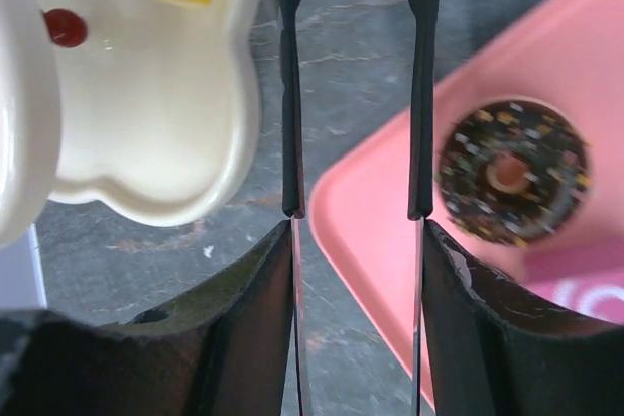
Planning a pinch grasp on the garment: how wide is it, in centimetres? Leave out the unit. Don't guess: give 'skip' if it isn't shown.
skip

Any chocolate donut in view? Return a boolean.
True

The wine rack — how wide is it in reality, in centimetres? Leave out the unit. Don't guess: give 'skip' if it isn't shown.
skip

